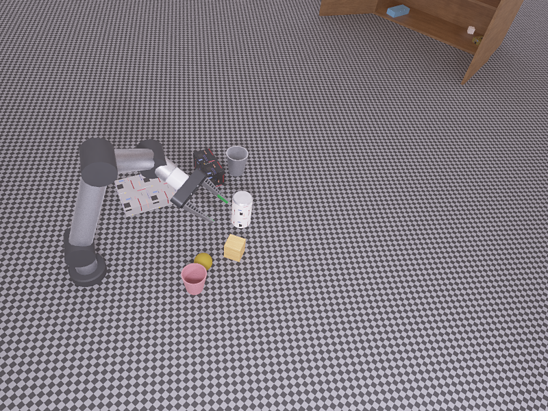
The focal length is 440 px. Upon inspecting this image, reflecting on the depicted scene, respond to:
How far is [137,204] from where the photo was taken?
1.476 m

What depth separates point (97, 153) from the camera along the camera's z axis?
1.001m

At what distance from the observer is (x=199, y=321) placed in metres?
1.259

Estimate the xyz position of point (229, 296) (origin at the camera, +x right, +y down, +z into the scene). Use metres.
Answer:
(-0.134, 0.274, 1.322)

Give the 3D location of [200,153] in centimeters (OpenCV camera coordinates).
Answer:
(-27.0, -19.2, 162.1)

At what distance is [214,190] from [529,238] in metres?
1.159

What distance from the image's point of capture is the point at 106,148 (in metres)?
1.027

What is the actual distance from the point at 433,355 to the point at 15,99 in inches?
72.52

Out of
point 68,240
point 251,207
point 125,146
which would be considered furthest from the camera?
point 125,146

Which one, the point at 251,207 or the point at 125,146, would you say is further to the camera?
the point at 125,146

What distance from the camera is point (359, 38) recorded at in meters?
2.496

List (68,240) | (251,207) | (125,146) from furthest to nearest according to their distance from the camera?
(125,146), (251,207), (68,240)

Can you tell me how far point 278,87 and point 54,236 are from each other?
3.908ft

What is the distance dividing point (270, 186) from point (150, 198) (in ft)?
1.423

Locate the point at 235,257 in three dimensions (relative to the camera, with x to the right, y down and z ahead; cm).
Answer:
(-12.0, 16.3, 139.3)

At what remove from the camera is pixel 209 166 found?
1580 millimetres

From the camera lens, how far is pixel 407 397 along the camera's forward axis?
1.178m

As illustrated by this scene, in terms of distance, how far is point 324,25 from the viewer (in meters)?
2.556

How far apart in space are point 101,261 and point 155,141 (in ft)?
1.288

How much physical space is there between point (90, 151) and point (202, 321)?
564mm

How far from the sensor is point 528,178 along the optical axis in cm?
183.5

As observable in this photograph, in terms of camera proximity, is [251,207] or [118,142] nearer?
[251,207]

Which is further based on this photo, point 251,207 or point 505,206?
point 505,206
